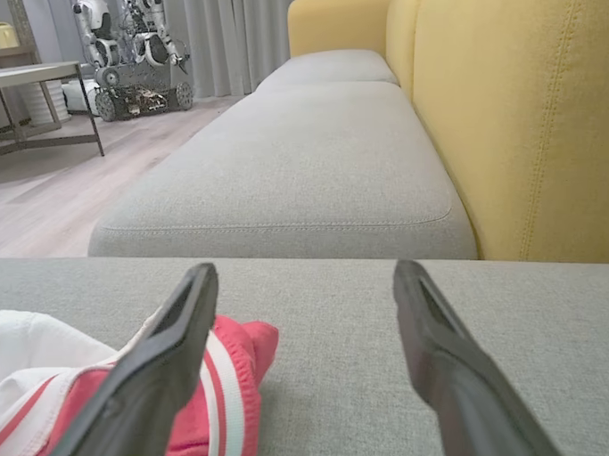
Find the real distance, not the image one, between the spot at pixel (209, 95) and the spot at pixel (420, 52). Roughly is fine.
about 9 feet

I need to know which is nearer the camera, the spot at pixel (209, 95) or the spot at pixel (75, 149).
the spot at pixel (75, 149)

Estimate how far from the lens the spot at pixel (395, 195) is. Roughly is fine.
about 2 feet

Between the spot at pixel (193, 205) and the spot at pixel (420, 52), how much farther out is the latter? Roughly is fine.
about 2 feet

distance camera the spot at pixel (254, 117)
Roughly is fine.
about 3 feet

Work out how far the spot at pixel (193, 205) is from the spot at pixel (395, 195). Roughly is fine.
about 1 foot

How far is the spot at pixel (69, 128) from me, looking through this camera? Roughly is fine.
about 10 feet

